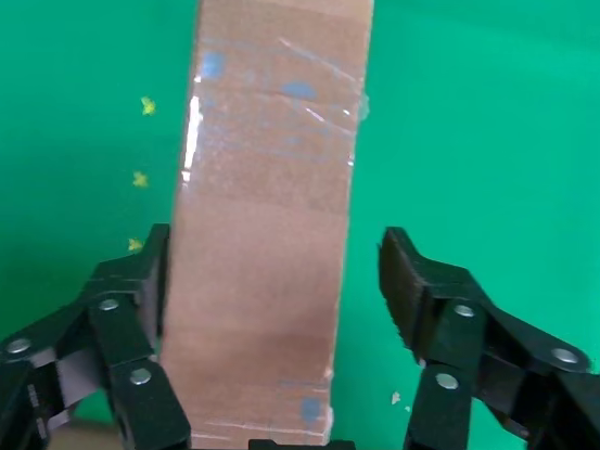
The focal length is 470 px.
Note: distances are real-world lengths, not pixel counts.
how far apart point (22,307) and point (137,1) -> 10.2 inches
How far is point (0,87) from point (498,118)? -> 15.7 inches
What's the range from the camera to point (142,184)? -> 14.3 inches
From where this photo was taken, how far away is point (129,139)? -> 14.3 inches
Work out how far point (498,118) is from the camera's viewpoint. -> 15.7 inches
